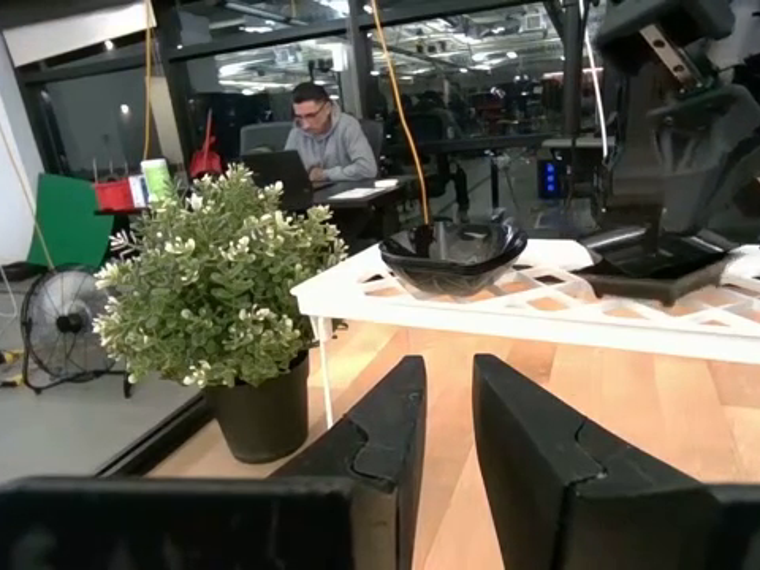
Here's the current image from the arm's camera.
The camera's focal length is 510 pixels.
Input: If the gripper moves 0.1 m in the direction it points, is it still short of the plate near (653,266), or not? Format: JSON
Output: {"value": true}
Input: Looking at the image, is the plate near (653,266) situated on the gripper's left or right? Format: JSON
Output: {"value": "right"}
